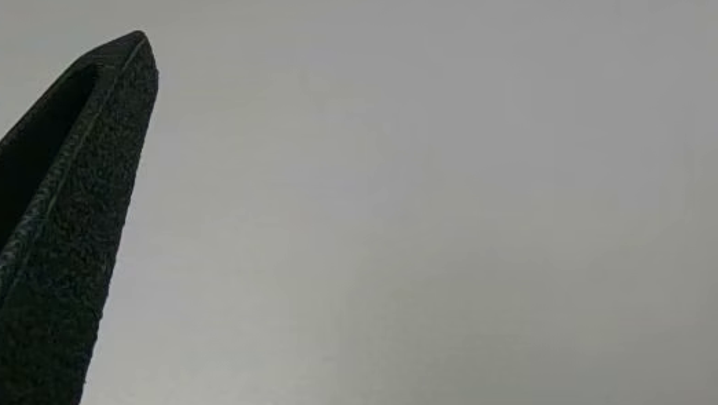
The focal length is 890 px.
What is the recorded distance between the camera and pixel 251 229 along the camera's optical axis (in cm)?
28.1

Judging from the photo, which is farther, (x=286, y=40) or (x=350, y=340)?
(x=286, y=40)

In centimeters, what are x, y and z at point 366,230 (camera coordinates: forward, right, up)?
(27.4, 0.3, -0.8)

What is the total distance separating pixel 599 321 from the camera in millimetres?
242

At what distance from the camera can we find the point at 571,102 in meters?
0.299

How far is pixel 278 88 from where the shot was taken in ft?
1.064

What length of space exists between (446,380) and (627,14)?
6.63 inches

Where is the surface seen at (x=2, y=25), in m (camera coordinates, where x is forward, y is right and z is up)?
(0.374, -0.147, 0.074)

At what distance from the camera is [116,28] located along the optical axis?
0.361 m

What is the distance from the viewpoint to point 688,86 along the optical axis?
298mm

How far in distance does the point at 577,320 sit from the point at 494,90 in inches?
3.83

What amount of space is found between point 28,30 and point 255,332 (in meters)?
0.187

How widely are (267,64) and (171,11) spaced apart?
6.0cm

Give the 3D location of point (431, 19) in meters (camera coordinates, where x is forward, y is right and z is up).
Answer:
(0.340, 0.029, 0.071)

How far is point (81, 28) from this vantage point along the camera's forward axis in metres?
0.365

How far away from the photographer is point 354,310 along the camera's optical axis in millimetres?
256

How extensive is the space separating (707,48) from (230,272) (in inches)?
7.24

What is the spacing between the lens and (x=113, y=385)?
0.825 ft

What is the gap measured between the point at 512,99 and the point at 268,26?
0.106 metres
